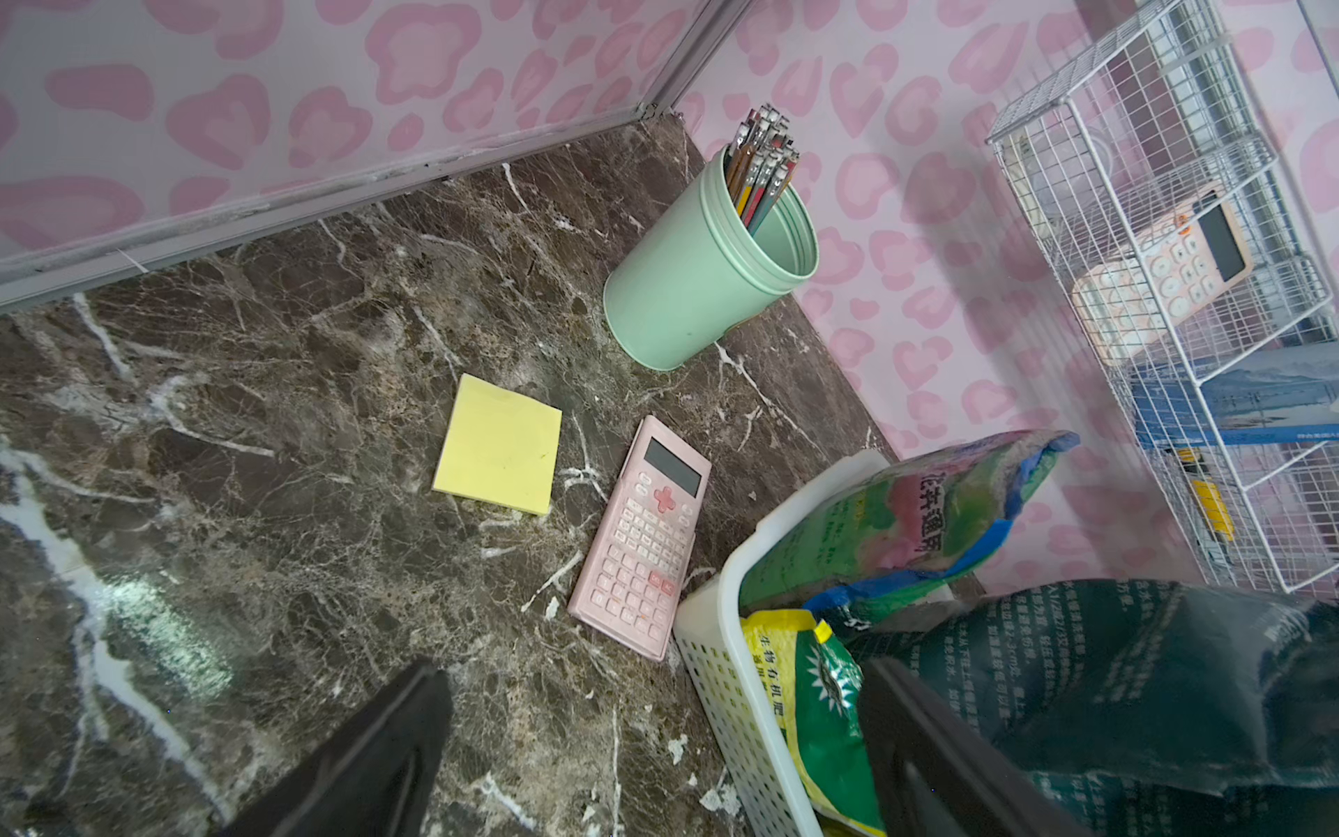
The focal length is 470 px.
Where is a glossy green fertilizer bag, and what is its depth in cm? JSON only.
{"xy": [923, 521], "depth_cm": 25.8}
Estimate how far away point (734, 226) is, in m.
0.312
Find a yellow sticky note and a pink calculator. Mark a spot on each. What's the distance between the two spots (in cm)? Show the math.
Yellow sticky note: pixel (499, 448), depth: about 31.8 cm
Pink calculator: pixel (625, 597), depth: about 33.1 cm
Difference in the image plane: about 13.0 cm
Depth difference = 33.1 - 31.8 = 1.3 cm
Distance = sqrt(difference in the image plane^2 + depth difference^2) = sqrt(13.0^2 + 1.3^2) = 13.1 cm
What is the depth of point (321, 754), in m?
0.069
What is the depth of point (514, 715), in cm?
27.9
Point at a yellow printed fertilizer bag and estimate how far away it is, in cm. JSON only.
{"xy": [806, 667], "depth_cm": 26.9}
